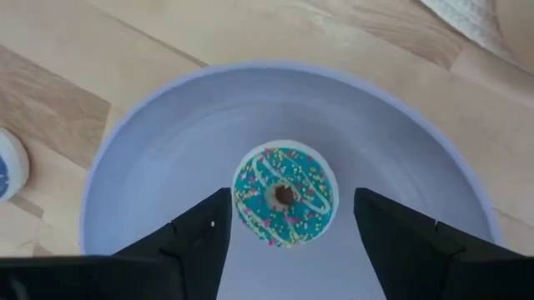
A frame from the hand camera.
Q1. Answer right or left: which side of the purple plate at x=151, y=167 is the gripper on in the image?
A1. Right

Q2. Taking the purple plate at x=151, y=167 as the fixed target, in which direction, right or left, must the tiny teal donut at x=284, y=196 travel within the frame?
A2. Left

